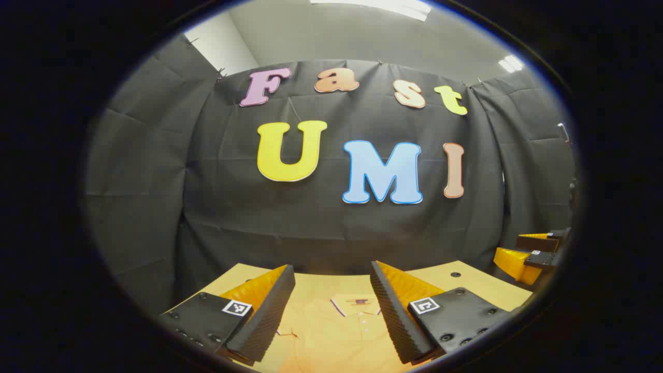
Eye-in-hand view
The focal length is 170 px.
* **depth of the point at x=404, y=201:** 49.7 centimeters
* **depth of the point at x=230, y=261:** 48.5 centimeters
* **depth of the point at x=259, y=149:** 49.6 centimeters
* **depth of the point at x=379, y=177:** 49.9 centimeters
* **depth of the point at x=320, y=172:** 49.9 centimeters
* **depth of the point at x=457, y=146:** 49.9 centimeters
